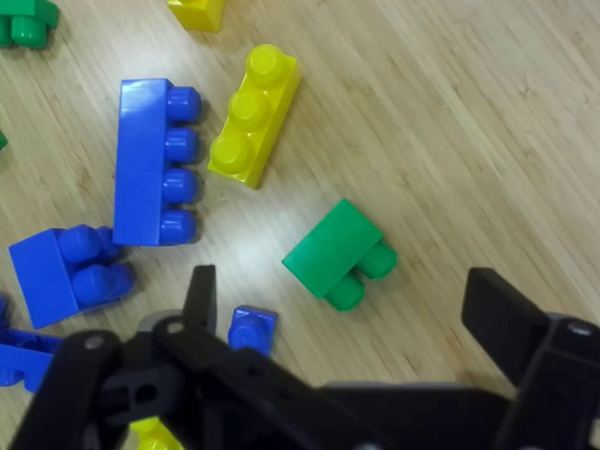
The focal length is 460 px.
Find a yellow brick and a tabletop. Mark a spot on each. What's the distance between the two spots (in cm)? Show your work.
Yellow brick: at (255, 115), depth ≈ 30.8 cm
Tabletop: at (483, 125), depth ≈ 33.0 cm
Offset in the image plane ≈ 16.4 cm
Depth offset = 33.0 − 30.8 = 2.2 cm
Straight-line distance = √(offset in the image plane² + depth offset²) = √(16.4² + 2.2²) = 16.5 cm
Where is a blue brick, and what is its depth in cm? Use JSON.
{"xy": [252, 330], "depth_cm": 32.3}
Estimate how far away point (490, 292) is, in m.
0.14
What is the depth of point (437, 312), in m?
0.34
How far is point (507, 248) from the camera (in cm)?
32.8
